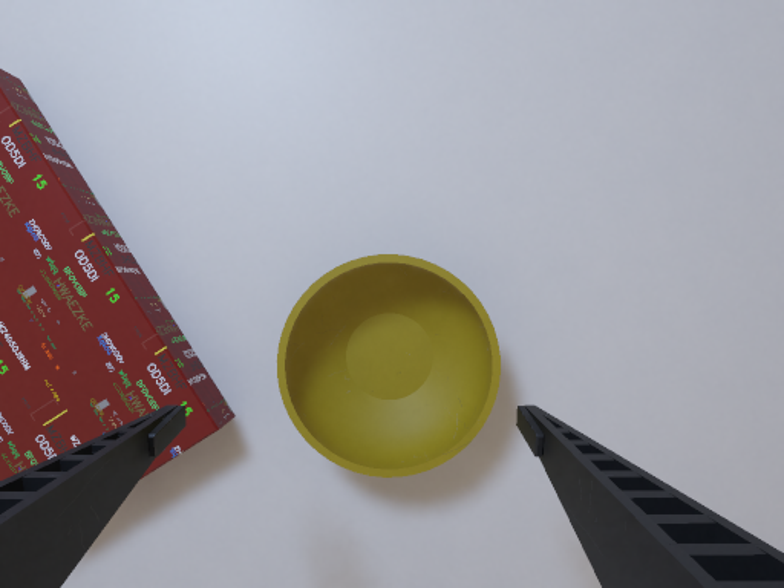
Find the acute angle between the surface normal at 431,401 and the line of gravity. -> roughly 29°
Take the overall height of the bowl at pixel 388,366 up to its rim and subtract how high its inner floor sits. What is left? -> roughly 0.027 m
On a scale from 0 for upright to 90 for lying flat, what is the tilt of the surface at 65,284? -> roughly 90°
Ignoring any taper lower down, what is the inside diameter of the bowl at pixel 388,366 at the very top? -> roughly 0.084 m
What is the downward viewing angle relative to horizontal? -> roughly 89°
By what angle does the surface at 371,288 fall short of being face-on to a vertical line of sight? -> roughly 37°
